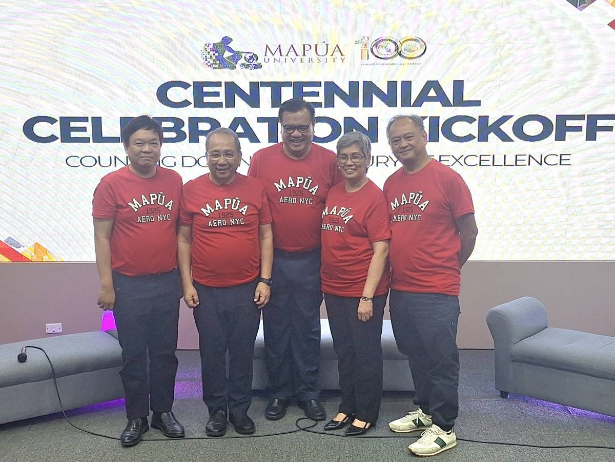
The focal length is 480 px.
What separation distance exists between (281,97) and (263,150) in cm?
118

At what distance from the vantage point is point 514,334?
2.84m

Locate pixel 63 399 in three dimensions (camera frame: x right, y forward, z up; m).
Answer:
(-1.35, 2.66, -0.93)

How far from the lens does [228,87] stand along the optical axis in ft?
11.9

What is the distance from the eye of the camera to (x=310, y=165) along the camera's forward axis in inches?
99.4

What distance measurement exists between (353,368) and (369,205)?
2.73 feet

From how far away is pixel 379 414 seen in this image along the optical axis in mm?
2740

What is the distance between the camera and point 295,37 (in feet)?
11.7

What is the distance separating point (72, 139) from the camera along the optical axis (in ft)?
12.0

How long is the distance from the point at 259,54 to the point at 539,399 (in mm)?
2980

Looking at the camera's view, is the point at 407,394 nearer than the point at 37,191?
Yes

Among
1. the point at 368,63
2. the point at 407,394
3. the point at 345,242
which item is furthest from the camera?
the point at 368,63

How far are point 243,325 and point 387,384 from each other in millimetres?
1062

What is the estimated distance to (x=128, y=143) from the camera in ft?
7.46

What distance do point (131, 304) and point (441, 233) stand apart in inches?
59.6

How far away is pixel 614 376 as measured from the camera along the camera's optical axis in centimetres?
248

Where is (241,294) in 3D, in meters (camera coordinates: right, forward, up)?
(-0.33, 2.41, -0.32)

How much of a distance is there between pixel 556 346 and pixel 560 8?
95.5 inches

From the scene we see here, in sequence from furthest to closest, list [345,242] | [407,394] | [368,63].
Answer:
[368,63] → [407,394] → [345,242]

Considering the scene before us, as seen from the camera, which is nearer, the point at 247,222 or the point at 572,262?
the point at 247,222

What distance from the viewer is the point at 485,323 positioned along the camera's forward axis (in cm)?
380

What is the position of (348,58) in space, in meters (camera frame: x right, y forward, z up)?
(0.31, 3.59, 1.28)

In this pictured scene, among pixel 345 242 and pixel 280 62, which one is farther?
pixel 280 62
